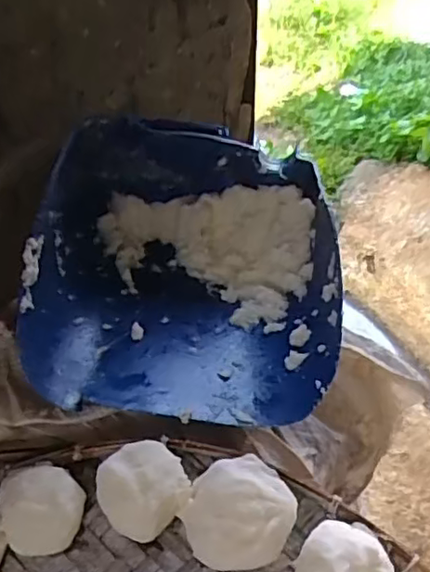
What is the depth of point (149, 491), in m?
0.50
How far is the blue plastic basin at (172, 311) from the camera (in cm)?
64.5
